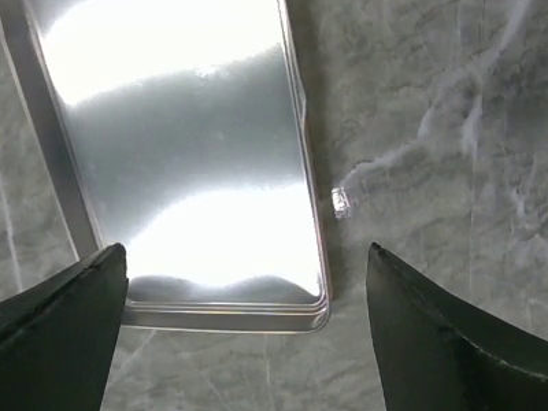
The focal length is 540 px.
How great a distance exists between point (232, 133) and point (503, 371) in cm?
16.7

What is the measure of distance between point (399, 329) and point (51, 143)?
191 millimetres

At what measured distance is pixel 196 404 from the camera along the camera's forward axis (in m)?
0.29

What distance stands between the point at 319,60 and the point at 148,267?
12.9 centimetres

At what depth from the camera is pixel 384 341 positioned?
12.4 centimetres

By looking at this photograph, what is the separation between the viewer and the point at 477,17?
17.8cm

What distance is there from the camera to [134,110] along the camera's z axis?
0.23 metres

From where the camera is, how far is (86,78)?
0.748ft

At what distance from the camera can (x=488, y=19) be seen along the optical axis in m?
0.18

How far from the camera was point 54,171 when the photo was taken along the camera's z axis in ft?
0.81

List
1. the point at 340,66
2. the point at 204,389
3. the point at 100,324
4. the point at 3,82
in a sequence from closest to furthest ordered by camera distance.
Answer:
the point at 100,324
the point at 340,66
the point at 3,82
the point at 204,389

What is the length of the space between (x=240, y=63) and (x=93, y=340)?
0.12 metres

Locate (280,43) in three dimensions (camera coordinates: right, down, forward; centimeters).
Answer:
(0.2, -6.1, 20.0)

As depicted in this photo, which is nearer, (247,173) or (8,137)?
(247,173)

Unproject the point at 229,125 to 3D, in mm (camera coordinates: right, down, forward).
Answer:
(-18, -33, 218)

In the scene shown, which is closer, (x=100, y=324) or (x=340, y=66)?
(x=100, y=324)

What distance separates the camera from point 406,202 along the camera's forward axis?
210 mm

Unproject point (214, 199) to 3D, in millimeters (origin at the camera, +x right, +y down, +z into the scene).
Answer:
(-26, -3, 234)

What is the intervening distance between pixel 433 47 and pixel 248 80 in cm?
6.9

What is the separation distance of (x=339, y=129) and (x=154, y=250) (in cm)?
10.7

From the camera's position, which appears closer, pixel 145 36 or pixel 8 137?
pixel 145 36

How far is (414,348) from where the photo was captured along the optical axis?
0.326ft

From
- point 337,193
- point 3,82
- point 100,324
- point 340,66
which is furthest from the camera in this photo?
point 3,82
